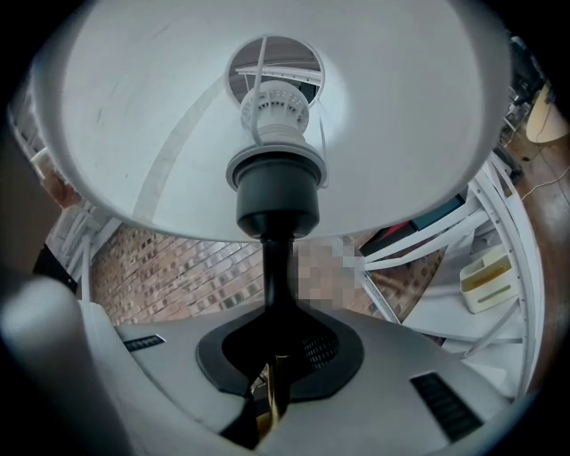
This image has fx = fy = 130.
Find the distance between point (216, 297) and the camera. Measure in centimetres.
68.6 centimetres.

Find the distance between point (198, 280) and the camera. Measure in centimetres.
72.8 centimetres.

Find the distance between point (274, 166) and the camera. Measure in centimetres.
8.2 centimetres.

